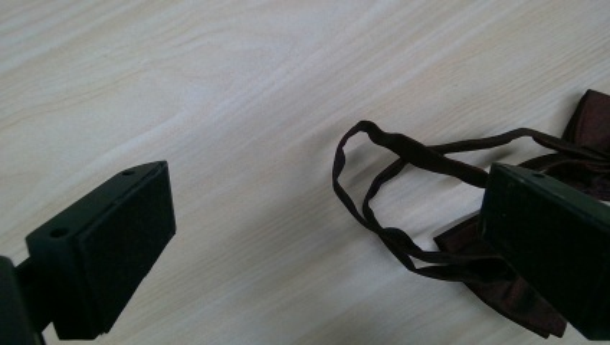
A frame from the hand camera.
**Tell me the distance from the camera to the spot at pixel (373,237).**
Approximately 15.2 cm.

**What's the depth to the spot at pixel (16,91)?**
Approximately 15.1 cm.

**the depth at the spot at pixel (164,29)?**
Approximately 15.6 cm.

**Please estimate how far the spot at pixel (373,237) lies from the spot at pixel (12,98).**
Approximately 18.8 cm.

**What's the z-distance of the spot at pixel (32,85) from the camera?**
Approximately 15.1 cm.

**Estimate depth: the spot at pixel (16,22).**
Approximately 15.4 cm.

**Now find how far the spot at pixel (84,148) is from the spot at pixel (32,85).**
Approximately 4.1 cm.

